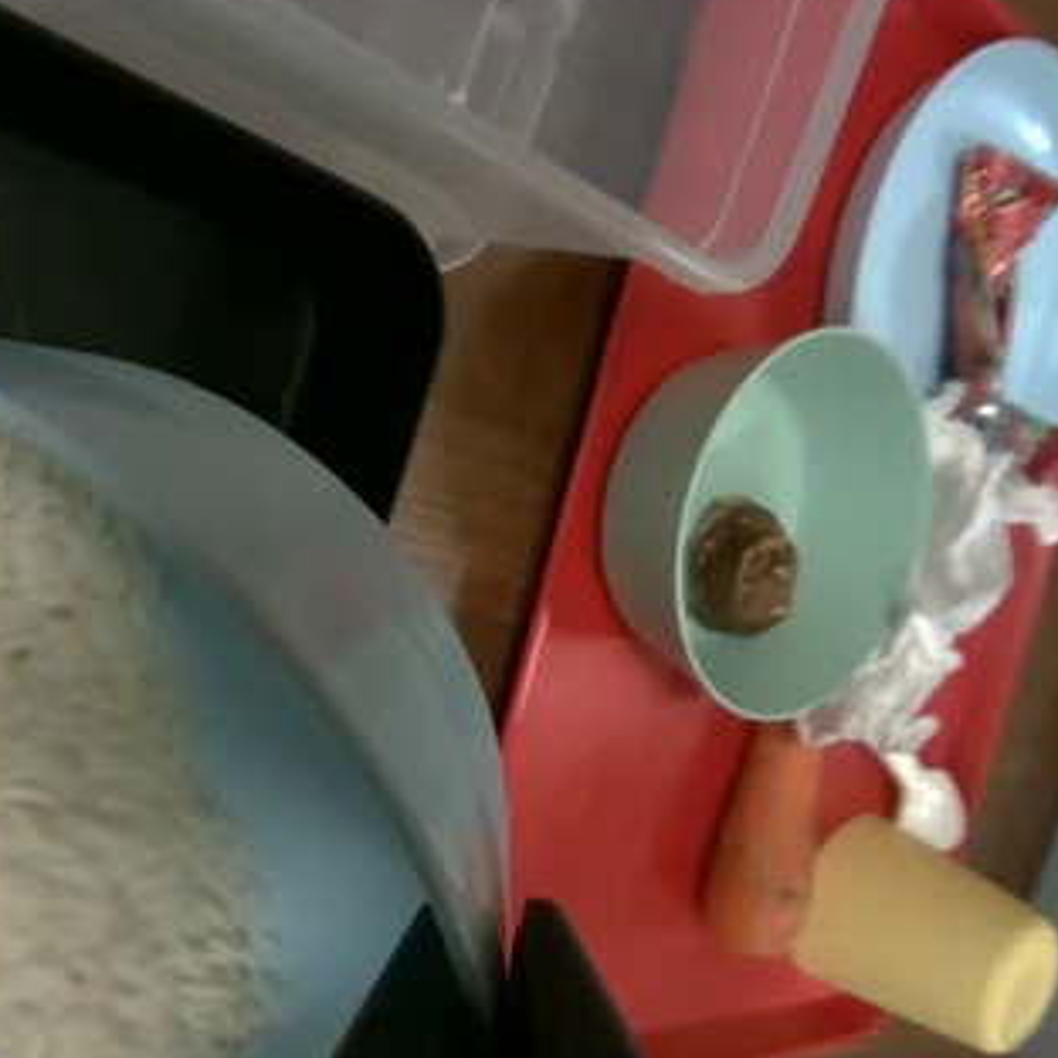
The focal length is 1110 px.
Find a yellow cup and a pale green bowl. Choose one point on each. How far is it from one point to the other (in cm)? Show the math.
Yellow cup: at (924, 937), depth ≈ 41.9 cm
Pale green bowl: at (781, 425), depth ≈ 36.0 cm
Offset across the image ≈ 20.1 cm
Depth offset = 41.9 − 36.0 = 5.9 cm
Total distance = √(offset across the image² + depth offset²) = √(20.1² + 5.9²) = 20.9 cm
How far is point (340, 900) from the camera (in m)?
0.117
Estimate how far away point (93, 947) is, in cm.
11.9
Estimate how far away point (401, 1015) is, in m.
0.071
